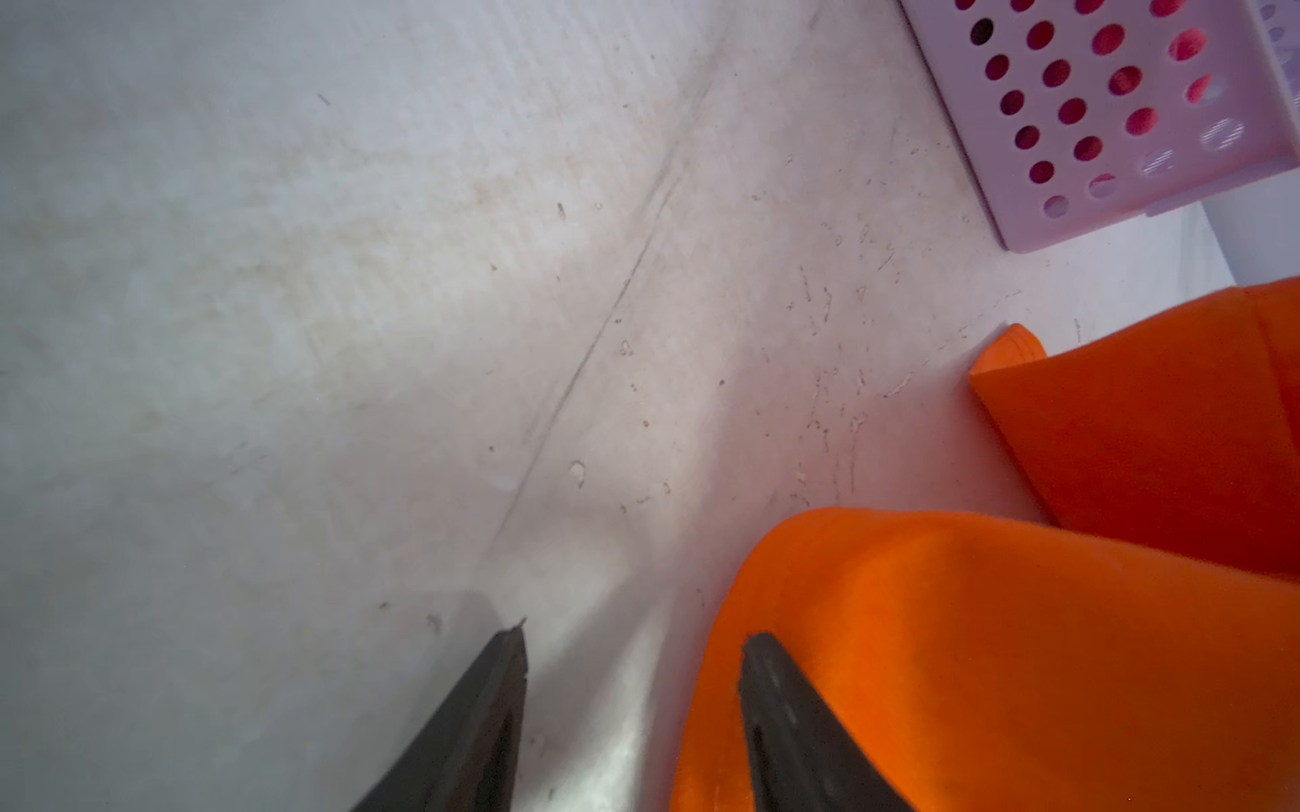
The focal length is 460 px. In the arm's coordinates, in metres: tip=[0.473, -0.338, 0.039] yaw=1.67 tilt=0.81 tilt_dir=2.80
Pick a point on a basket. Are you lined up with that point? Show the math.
Basket: at (1121, 108)
Spot straight below the gripper: (615, 642)
Offset right in the picture ≈ 0.173 m
Offset up in the picture ≈ 0.162 m
Picture right, in the arm's axes = (cos(yaw), sin(yaw)) = (cos(1.67), sin(1.67)) = (-0.099, 0.995)
Picture up, in the arm's axes = (-sin(yaw), cos(yaw)) = (-0.995, -0.099)
Move = offset right * picture right + offset up * picture up = 0.173 * (-0.099, 0.995) + 0.162 * (-0.995, -0.099) = (-0.178, 0.156) m
Target = tip + move = (0.473, -0.338) + (-0.178, 0.156) = (0.295, -0.182) m
Length of the move = sqrt((-0.178)^2 + 0.156^2) = 0.237 m
Lined up (within 0.02 m)? 0.237 >= 0.02, so no
